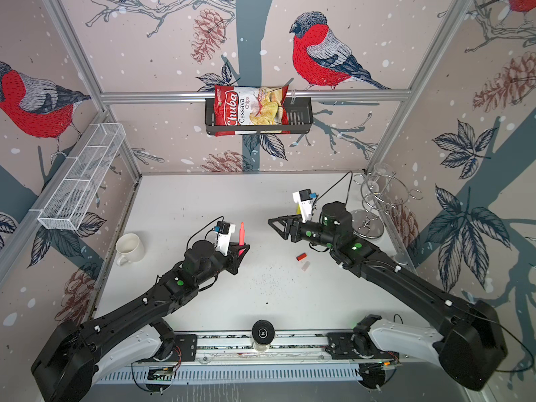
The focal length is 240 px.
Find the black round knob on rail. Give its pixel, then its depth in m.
(263, 331), 0.672 m
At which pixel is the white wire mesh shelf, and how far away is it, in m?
(68, 205), 0.717 m
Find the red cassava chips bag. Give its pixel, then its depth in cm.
(234, 105), 89.1 cm
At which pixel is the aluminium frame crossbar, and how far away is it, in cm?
(105, 96), 93.7 cm
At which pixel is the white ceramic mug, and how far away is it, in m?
(131, 248), 0.874 m
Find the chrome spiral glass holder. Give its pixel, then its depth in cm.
(379, 192), 98.2 cm
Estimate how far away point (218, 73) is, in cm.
91.3
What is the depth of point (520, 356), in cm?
59.0
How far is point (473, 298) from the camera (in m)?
0.704
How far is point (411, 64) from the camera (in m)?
0.874
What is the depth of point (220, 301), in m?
0.846
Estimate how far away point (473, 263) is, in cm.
69.8
